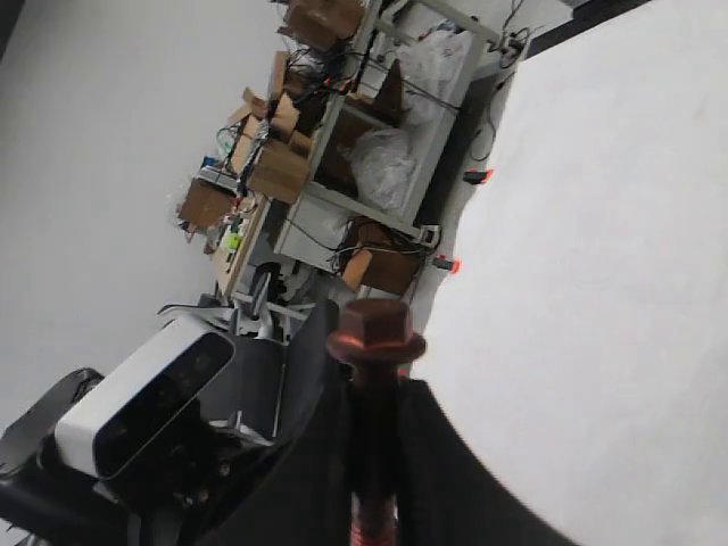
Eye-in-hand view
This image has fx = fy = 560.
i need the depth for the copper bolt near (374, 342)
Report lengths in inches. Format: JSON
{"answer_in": 4.0}
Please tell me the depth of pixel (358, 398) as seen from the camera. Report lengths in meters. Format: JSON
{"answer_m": 0.105}
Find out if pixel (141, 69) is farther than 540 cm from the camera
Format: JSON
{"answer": false}
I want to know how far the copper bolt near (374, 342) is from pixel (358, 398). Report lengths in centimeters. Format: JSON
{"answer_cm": 1.1}
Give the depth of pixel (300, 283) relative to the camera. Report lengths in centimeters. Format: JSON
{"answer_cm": 395.7}
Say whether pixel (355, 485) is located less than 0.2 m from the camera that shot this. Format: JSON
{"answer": true}
